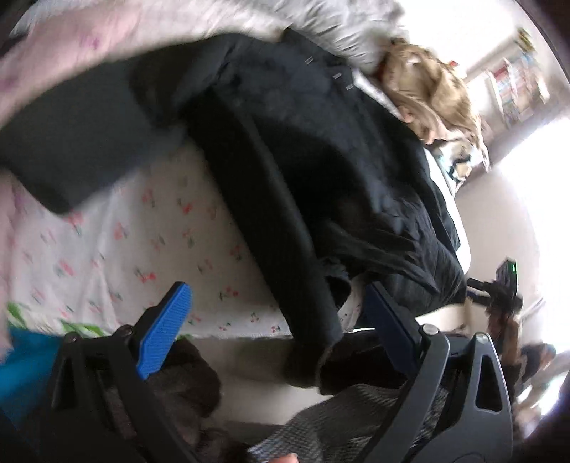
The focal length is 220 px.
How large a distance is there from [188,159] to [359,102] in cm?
46.9

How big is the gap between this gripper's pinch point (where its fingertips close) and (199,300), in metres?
0.084

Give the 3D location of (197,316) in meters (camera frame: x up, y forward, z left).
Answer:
(-0.078, 0.169, 0.068)

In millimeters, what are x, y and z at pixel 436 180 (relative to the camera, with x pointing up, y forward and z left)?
(169, 634, -591)

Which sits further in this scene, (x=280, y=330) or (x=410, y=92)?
(x=410, y=92)

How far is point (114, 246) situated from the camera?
0.459 feet

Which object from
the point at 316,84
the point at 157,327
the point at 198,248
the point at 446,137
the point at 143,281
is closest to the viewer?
the point at 157,327

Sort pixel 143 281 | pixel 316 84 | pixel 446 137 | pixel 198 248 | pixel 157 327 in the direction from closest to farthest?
1. pixel 157 327
2. pixel 143 281
3. pixel 198 248
4. pixel 316 84
5. pixel 446 137

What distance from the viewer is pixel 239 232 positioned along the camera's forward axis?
8.46 inches

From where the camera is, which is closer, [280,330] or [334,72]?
[280,330]

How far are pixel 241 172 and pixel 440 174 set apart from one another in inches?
36.27

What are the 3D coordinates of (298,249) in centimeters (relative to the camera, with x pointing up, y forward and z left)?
(-1.9, 17.8, -1.8)

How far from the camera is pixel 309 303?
6.84 inches

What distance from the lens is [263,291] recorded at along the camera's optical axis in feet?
0.693

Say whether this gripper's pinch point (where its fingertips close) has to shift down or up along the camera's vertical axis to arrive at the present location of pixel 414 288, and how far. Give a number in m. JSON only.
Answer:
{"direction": "down", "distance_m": 0.050}

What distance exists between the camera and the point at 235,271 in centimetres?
20.0

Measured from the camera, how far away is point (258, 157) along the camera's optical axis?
0.184 meters

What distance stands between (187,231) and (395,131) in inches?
22.51

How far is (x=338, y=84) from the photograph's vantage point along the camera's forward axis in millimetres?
442

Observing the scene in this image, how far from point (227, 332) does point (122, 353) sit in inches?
5.73

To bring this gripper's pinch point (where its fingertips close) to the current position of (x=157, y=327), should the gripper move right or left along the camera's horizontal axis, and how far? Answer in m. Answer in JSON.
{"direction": "left", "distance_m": 0.048}

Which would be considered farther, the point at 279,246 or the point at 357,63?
the point at 357,63

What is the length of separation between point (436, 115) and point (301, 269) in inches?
36.22

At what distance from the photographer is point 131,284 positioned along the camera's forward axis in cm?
14.1

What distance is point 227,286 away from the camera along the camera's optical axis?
7.54 inches

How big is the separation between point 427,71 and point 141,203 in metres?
1.150

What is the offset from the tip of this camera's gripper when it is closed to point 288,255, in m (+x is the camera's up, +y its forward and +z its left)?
(0.010, 0.050, -0.010)
